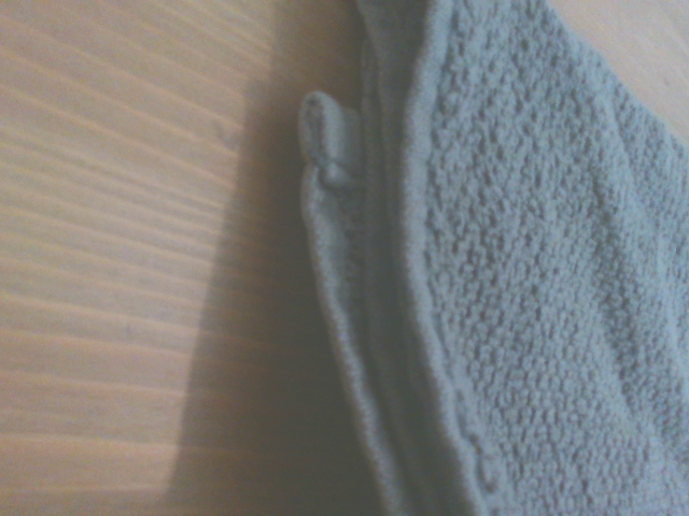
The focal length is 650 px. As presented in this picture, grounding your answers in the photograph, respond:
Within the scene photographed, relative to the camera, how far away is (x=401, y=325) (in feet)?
0.377

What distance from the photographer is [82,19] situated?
93 mm

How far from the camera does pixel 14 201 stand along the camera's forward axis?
86 millimetres

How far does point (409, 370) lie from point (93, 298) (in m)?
0.053

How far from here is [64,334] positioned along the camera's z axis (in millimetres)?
90

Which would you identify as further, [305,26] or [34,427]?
[305,26]

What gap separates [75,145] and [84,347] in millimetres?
28

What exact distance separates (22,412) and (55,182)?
3.1 centimetres

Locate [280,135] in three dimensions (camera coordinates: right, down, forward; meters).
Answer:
(-0.012, -0.022, 0.119)

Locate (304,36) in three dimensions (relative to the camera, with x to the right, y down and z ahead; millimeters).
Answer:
(-8, -42, 125)

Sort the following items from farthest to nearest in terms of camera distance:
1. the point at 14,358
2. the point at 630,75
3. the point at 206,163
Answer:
the point at 630,75, the point at 206,163, the point at 14,358

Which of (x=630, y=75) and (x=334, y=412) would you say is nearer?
(x=334, y=412)

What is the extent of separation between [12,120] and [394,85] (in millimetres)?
66

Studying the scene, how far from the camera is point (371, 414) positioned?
0.364 feet

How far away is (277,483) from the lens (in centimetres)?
11.3

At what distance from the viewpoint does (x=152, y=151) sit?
0.329 ft

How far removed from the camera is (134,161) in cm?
9.8

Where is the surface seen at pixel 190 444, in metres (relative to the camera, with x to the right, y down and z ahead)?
(-0.024, 0.029, 0.103)

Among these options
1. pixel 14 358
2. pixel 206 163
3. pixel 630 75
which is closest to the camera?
pixel 14 358

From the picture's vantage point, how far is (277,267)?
0.117m
